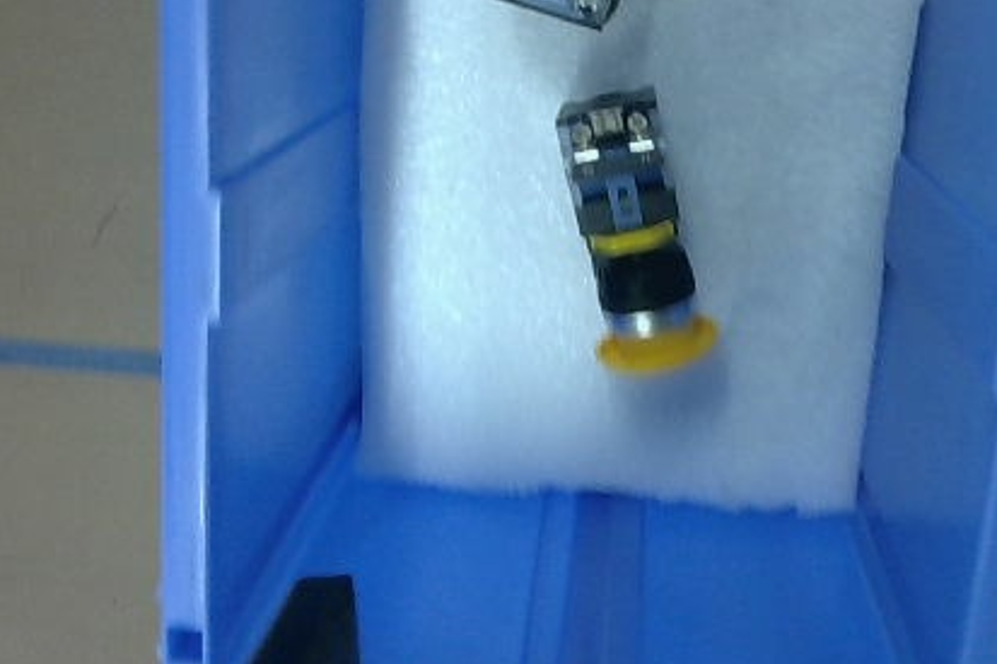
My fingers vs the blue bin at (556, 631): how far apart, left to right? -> Left: 2.6 cm.
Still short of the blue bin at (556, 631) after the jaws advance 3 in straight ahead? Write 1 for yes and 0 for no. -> 1
